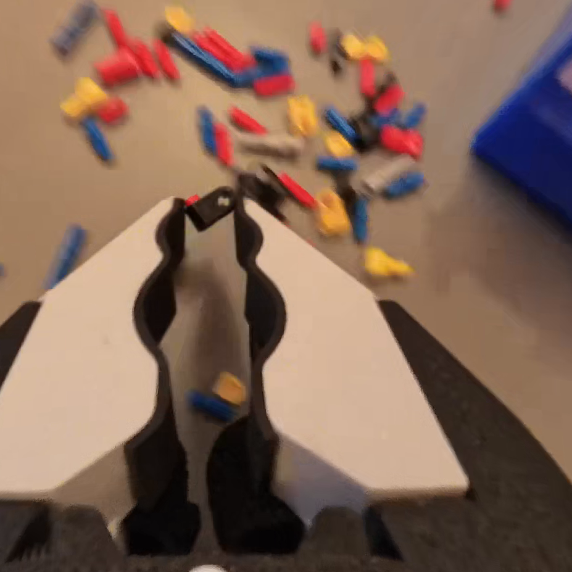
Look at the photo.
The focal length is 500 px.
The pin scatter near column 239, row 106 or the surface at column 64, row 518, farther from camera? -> the pin scatter near column 239, row 106
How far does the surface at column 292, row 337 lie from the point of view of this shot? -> approximately 8.9 centimetres
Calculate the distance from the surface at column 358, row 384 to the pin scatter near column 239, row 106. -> approximately 13.8 centimetres
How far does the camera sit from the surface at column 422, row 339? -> approximately 9.1 centimetres
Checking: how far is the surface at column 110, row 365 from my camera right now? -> approximately 7.9 centimetres
